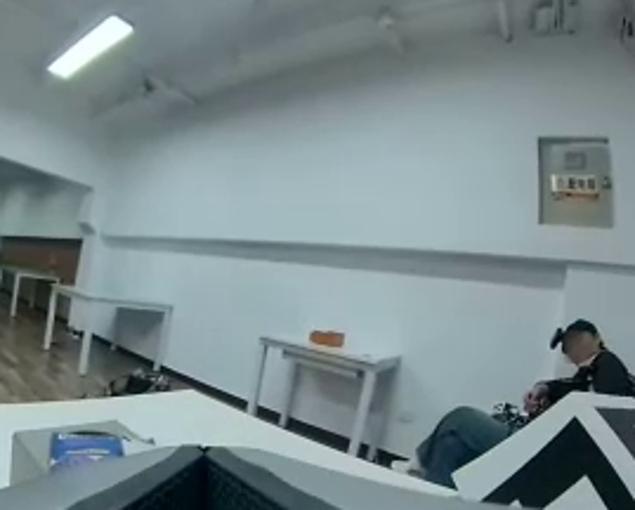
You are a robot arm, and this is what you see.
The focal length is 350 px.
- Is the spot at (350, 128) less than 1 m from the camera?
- nope
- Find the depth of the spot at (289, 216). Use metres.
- Looks like 2.94 m.
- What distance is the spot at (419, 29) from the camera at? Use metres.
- 2.57 m, roughly.
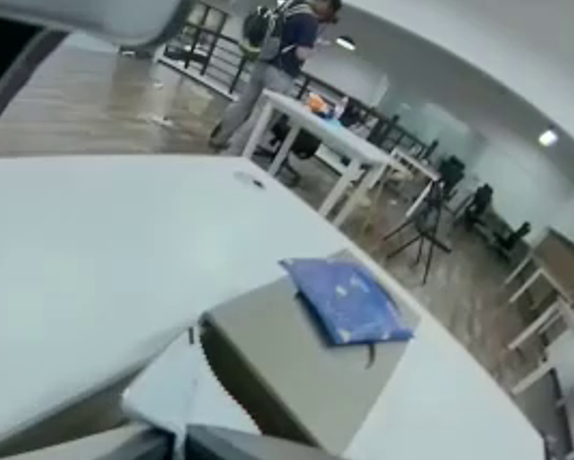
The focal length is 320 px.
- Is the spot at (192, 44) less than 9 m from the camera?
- yep
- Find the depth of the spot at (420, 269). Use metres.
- Looks like 3.35 m.
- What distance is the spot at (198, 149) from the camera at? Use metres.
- 2.92 m, roughly.
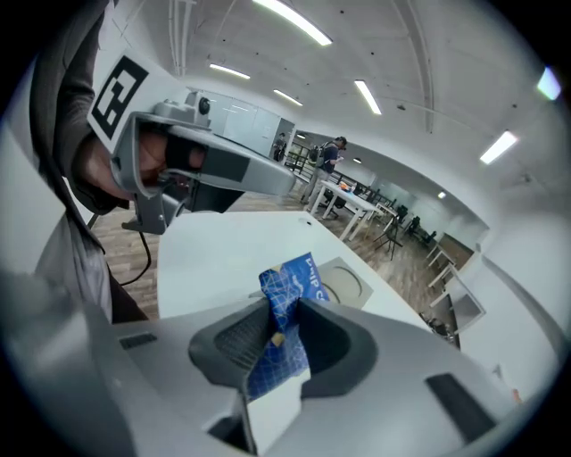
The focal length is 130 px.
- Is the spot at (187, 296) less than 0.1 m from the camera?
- nope
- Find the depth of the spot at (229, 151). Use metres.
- Looks like 0.08 m.
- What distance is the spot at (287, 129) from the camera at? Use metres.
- 5.08 m, roughly.
